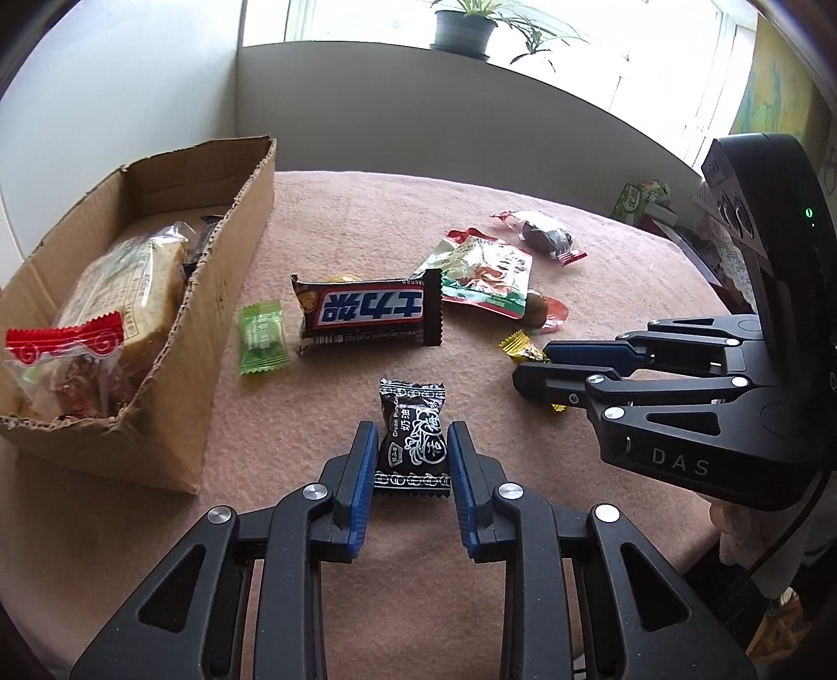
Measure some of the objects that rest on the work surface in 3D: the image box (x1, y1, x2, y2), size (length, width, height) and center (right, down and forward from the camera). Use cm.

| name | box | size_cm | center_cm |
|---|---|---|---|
| snickers chocolate bar | [291, 269, 442, 354] | [7.5, 2.9, 3.0] | [-2.2, -1.3, 15.6] |

